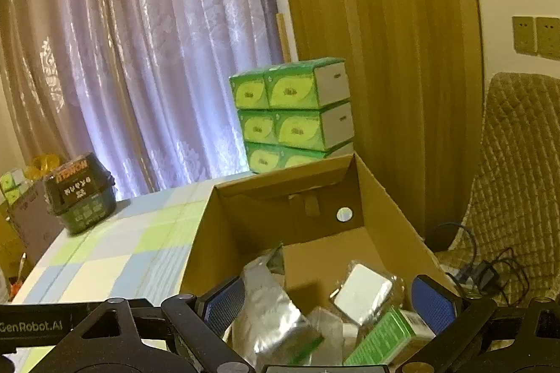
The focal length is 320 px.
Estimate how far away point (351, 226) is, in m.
0.506
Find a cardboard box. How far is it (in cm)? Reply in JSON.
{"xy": [322, 129], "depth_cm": 56.4}
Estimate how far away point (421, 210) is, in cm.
94.4
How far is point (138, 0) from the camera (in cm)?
113.7
